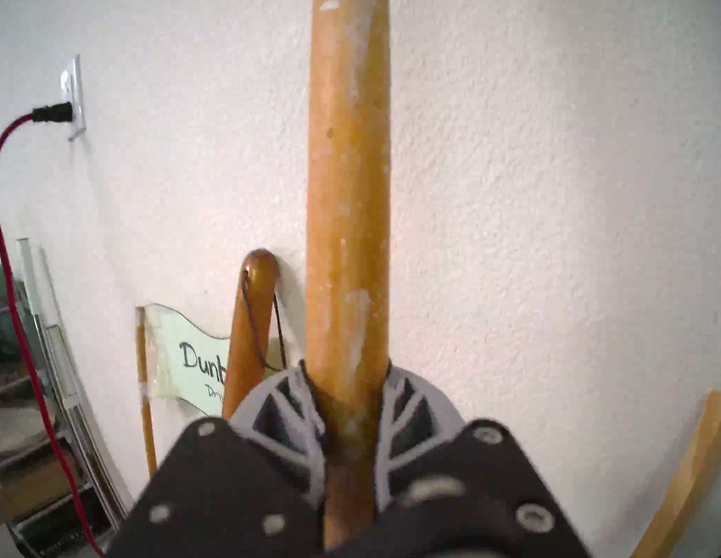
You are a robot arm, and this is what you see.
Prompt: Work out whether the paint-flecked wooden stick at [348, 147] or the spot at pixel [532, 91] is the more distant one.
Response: spot at pixel [532, 91]

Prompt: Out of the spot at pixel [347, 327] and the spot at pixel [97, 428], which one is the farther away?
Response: spot at pixel [97, 428]

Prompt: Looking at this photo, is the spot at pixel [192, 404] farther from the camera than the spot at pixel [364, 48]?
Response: Yep.

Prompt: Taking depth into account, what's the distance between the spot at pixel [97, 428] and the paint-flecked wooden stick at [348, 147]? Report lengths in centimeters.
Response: 94.2

